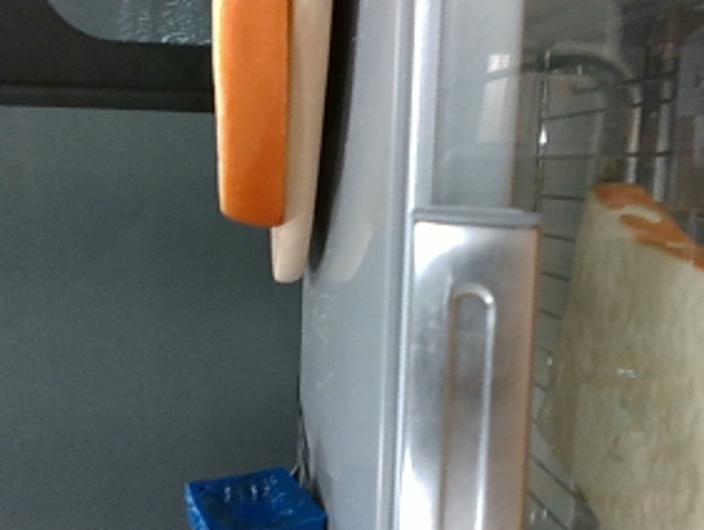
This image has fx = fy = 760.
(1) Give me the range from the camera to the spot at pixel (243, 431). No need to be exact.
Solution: 568 millimetres.
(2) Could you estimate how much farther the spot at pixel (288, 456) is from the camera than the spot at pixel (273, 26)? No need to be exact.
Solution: 373 millimetres.
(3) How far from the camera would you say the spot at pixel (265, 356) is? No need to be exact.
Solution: 545 millimetres.
